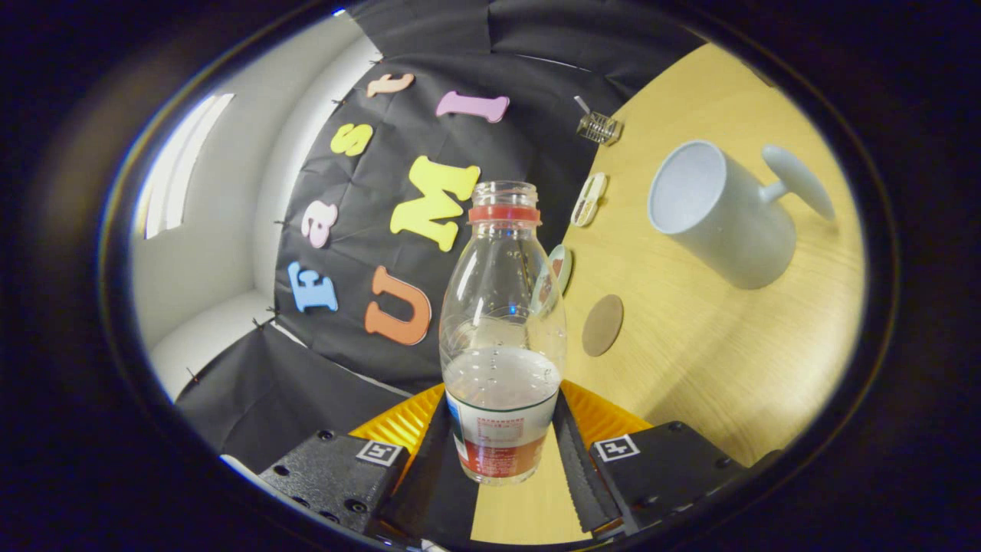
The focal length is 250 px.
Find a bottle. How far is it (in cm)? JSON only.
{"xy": [502, 320], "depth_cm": 9.7}
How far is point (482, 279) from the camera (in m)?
0.100
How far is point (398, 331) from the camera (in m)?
0.979
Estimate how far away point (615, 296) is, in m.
0.420
